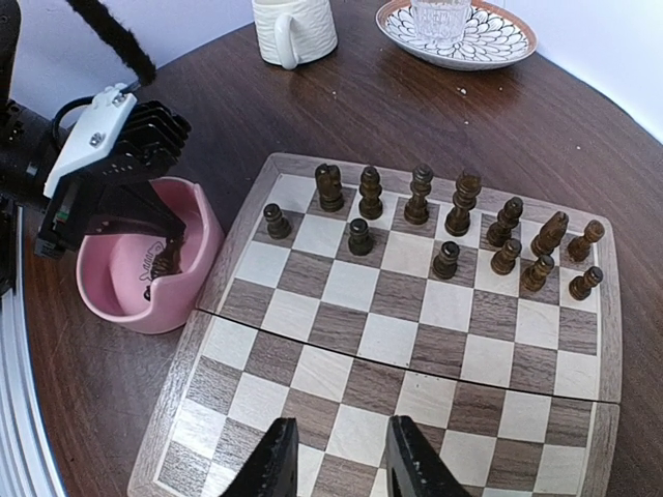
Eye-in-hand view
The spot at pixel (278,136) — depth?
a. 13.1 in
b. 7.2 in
a.
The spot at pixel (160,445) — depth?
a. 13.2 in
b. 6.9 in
b.
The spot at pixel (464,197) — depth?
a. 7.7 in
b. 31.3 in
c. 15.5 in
a.
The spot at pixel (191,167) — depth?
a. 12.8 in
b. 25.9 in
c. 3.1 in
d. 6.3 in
a.
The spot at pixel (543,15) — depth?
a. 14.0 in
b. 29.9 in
a.
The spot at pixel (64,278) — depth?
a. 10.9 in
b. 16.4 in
a.
